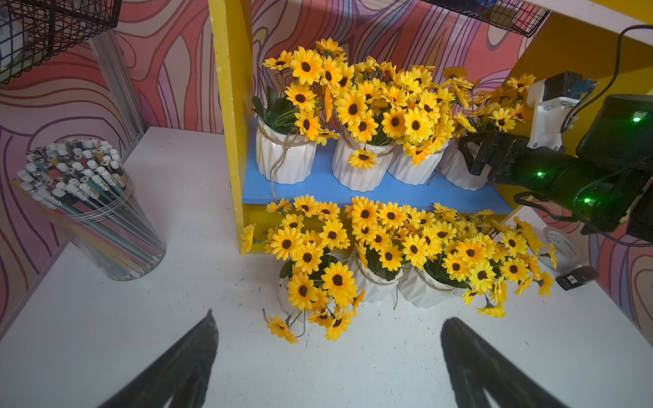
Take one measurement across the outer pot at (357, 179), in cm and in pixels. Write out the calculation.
Real span: about 8.4 cm
Edge pixels: (334, 155), (386, 170)
Apparent span = sqrt((386 - 334)^2 + (170 - 155)^2) = 54 px
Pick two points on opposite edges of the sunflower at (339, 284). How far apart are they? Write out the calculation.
Real span: about 3.5 cm
Edge pixels: (329, 293), (352, 273)
Apparent span = sqrt((352 - 329)^2 + (293 - 273)^2) = 30 px
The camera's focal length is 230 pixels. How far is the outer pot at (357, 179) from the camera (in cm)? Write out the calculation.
Distance from the camera = focal length * real span / apparent span = 230 * 8.4 / 54 = 35.8 cm
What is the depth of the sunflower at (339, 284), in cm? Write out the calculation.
Distance from the camera = focal length * real span / apparent span = 230 * 3.5 / 30 = 26.8 cm
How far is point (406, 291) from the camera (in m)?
0.414
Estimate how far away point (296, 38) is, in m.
0.542
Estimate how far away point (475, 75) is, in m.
0.648
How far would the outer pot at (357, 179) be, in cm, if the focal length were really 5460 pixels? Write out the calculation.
Distance from the camera = focal length * real span / apparent span = 5460 * 8.4 / 54 = 849.3 cm
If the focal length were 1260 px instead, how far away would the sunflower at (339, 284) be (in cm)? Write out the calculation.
Distance from the camera = focal length * real span / apparent span = 1260 * 3.5 / 30 = 147.0 cm
